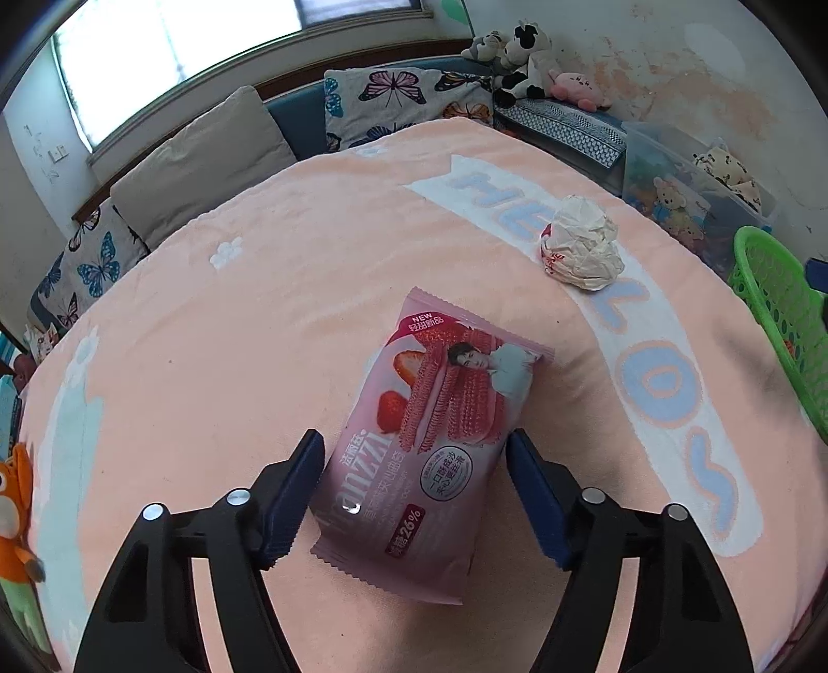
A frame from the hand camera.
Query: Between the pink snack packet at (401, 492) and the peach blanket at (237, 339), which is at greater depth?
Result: the peach blanket
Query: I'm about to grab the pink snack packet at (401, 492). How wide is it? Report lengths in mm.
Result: approx. 55 millimeters
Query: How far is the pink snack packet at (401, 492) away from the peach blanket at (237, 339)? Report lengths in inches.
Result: approx. 6.2 inches
